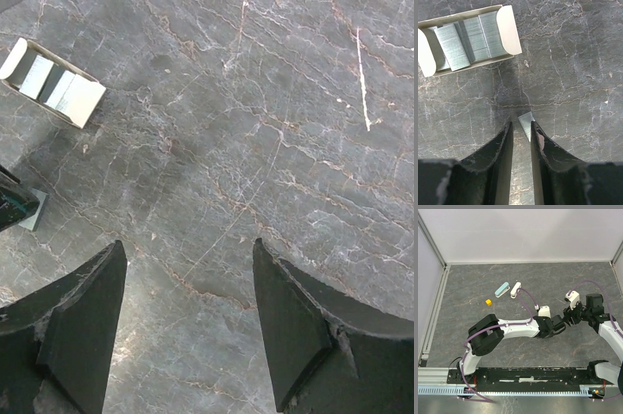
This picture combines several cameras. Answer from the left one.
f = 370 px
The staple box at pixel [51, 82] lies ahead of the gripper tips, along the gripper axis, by 0.13 m.
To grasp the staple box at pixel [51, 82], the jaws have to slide left.
